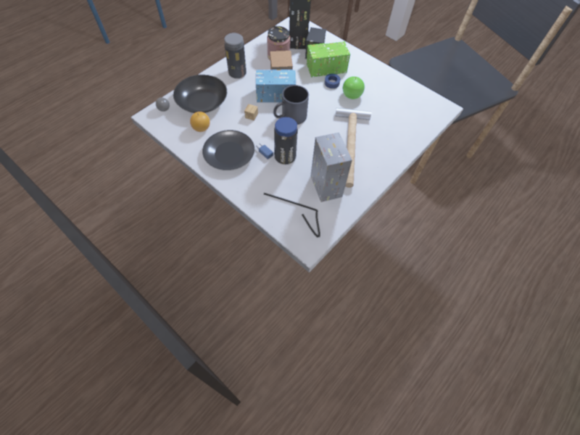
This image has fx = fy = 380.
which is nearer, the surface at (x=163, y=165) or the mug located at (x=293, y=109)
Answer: The mug located at (x=293, y=109), it seems.
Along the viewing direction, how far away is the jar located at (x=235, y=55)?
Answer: Its depth is about 1.19m.
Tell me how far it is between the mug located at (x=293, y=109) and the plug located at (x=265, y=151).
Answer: Estimated: 0.16m.
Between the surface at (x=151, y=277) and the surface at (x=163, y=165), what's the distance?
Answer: Close to 0.62m.
